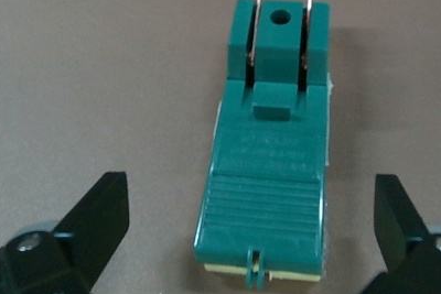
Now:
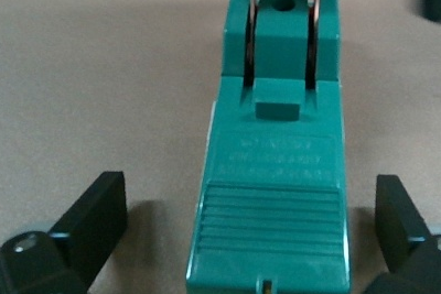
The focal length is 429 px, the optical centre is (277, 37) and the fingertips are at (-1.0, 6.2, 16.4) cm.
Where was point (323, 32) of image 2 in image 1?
[314, 43]
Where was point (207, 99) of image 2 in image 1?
[217, 94]
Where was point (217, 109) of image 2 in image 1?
[222, 108]
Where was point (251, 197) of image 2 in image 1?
[247, 185]
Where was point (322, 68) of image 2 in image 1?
[312, 74]
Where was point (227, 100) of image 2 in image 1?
[231, 101]
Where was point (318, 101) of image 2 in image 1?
[307, 104]
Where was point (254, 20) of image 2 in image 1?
[256, 31]
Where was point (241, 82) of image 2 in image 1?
[243, 84]
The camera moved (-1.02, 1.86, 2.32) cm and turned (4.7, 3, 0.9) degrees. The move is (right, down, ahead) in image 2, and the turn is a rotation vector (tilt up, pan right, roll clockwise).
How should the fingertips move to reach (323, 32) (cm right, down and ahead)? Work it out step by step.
Match in image 1: (314, 43)
Lens distortion: small
Corrected for the turn = (314, 43) rotated by (-4.7, -3, -0.9) degrees = (292, 78)
Shift in y = 78 - 32 = 46 px
Pixels from centre = 78 - 37 = 41 px
Depth = (focal length × move down - pixels from centre × move ahead) / shift = (429 × 1.86 - 41 × 2.32) / 46 = (797.94 - 95.12) / 46 = 702.82 / 46 = 15.3 cm
Right of the camera = (x - centre x) × depth / focal length = (323 - 277) × 15.3 / 429 = 1.6 cm
Down from the camera = (y - centre y) × depth / focal length = (32 - 37) × 15.3 / 429 = -0.2 cm
Offset = (right, down, depth) - fingertips = (1.6, -0.2, 15.3) - (-1.0, 6.2, 16.4) = (2.6, -6.4, -1.1) cm
Between the fingers? no
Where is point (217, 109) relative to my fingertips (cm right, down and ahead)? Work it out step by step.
Match in image 1: (222, 108)
Lens distortion: small
Corrected for the turn = (222, 108) rotated by (-4.7, -3, -0.9) degrees = (199, 147)
Shift in y = 147 - 109 = 38 px
Pixels from centre = 147 - 37 = 110 px
Depth = (focal length × move down - pixels from centre × move ahead) / shift = (429 × 1.86 - 110 × 2.32) / 38 = (797.94 - 255.2) / 38 = 542.74 / 38 = 14.3 cm
Right of the camera = (x - centre x) × depth / focal length = (217 - 277) × 14.3 / 429 = -2.0 cm
Down from the camera = (y - centre y) × depth / focal length = (109 - 37) × 14.3 / 429 = 2.4 cm
Offset = (right, down, depth) - fingertips = (-2.0, 2.4, 14.3) - (-1.0, 6.2, 16.4) = (-1.0, -3.8, -2.1) cm
Between the fingers? no
